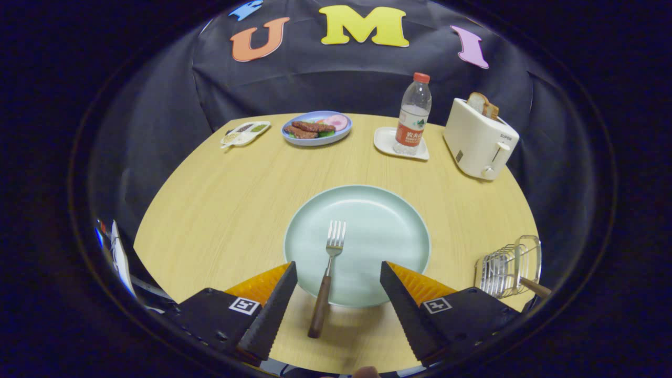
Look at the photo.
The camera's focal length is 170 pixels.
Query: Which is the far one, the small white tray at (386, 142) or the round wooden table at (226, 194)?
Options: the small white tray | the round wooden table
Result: the small white tray
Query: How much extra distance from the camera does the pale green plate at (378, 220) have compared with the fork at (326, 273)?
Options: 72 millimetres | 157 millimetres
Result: 72 millimetres
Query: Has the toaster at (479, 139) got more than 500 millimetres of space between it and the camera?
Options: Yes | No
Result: No
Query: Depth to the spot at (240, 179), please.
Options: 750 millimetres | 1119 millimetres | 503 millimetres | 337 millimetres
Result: 337 millimetres
